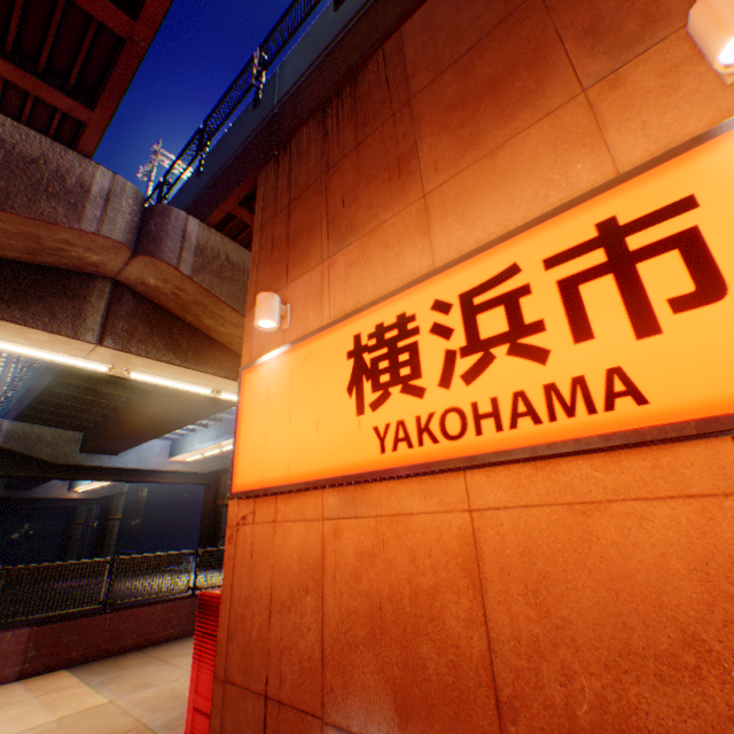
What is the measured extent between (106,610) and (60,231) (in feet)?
30.4

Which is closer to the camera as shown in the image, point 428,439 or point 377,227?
point 428,439

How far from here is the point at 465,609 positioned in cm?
246

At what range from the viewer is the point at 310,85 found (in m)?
6.53

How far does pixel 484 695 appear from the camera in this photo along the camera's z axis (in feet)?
7.41

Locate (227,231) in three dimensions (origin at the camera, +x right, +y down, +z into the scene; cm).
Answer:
(-337, -329, 888)

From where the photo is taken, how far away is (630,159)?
2.53m

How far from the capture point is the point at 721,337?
1832 millimetres

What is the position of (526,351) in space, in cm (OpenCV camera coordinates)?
(107, -10, 246)

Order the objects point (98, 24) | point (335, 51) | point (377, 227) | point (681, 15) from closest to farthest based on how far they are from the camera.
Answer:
point (681, 15) → point (377, 227) → point (98, 24) → point (335, 51)

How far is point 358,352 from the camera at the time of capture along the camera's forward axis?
11.5ft

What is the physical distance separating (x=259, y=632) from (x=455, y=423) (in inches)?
118

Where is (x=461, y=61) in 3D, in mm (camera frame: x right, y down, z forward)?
(1017, -3286, 3945)

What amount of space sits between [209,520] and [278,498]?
2985 cm

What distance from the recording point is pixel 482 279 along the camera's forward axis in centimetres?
283

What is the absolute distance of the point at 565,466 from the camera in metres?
2.30

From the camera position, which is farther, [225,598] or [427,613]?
[225,598]

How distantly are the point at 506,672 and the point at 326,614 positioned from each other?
1.57 m

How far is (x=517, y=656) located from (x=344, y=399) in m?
2.21

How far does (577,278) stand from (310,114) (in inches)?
230

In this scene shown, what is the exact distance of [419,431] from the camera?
2.84 meters

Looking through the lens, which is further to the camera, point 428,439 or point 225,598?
point 225,598

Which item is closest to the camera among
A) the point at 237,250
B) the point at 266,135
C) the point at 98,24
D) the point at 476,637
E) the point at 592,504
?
the point at 592,504
